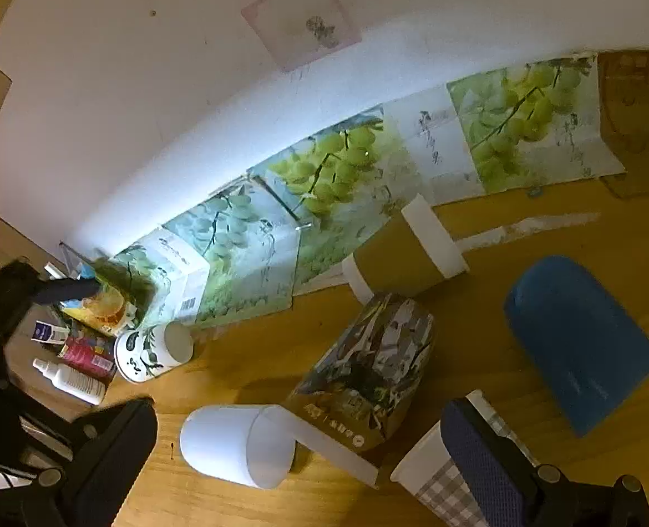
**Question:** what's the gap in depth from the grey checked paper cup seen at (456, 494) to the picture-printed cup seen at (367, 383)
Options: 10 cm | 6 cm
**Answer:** 6 cm

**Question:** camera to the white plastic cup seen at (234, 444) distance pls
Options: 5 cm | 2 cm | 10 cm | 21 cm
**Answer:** 21 cm

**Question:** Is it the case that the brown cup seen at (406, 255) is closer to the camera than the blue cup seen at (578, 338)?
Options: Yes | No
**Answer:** No

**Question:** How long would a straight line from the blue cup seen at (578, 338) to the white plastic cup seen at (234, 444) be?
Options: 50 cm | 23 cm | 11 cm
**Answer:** 23 cm

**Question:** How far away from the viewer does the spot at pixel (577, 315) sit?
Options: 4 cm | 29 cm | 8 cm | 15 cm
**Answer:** 15 cm

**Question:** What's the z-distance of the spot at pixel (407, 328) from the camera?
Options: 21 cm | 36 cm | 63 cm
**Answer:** 21 cm

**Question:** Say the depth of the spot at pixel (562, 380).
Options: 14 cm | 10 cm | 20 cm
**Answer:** 14 cm

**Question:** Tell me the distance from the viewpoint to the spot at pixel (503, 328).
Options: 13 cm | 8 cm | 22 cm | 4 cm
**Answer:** 22 cm

